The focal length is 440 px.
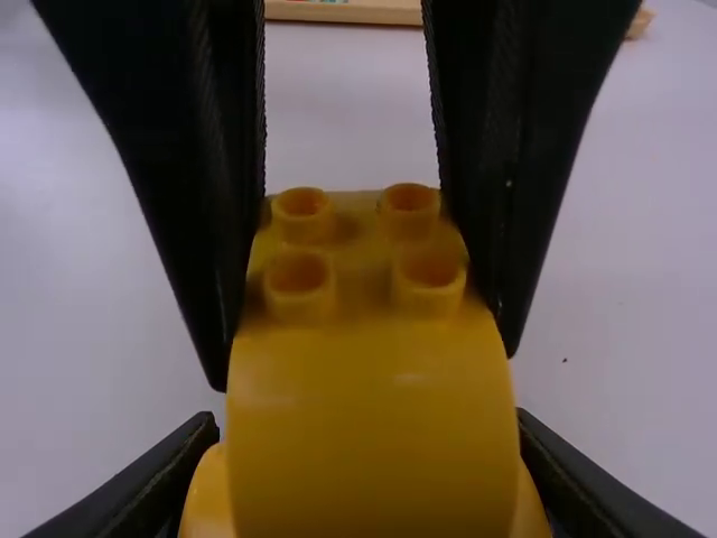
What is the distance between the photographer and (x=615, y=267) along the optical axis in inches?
6.28

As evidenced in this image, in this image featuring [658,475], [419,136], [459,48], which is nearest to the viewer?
[459,48]

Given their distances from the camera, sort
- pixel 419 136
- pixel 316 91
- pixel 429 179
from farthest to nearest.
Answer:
pixel 316 91, pixel 419 136, pixel 429 179

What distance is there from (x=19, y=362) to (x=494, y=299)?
5.14 inches

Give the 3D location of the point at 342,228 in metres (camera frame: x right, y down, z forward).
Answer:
(-0.003, -0.007, 0.070)

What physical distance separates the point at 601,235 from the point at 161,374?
16.4 cm

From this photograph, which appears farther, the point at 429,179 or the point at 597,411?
the point at 429,179

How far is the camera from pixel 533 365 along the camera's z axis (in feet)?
0.416

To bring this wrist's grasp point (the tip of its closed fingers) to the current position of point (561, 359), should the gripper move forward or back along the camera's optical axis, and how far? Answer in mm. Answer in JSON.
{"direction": "forward", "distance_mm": 34}

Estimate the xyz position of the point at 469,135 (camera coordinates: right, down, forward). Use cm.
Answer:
(1.6, -2.1, 6.5)

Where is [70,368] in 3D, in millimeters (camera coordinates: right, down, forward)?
(-80, 26, 120)

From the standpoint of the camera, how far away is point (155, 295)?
0.140 meters

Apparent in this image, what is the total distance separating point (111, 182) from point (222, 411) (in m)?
0.127

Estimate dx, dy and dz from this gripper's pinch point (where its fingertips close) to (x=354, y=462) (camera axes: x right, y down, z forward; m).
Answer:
(-0.001, -0.013, -0.045)

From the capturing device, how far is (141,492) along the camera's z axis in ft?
0.207

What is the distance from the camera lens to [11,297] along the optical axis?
0.451 ft

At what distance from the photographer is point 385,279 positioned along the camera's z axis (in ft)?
0.203

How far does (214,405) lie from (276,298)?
7.1 centimetres

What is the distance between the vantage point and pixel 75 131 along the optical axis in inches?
8.60

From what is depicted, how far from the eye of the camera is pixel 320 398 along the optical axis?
5.1 centimetres

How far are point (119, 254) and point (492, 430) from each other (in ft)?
0.476

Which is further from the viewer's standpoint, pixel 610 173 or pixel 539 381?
pixel 610 173

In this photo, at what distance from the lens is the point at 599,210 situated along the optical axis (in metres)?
0.186

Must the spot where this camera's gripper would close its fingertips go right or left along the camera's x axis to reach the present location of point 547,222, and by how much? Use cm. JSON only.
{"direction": "right", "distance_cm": 2.2}

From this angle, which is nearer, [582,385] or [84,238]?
[582,385]

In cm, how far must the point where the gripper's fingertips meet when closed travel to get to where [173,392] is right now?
5.4
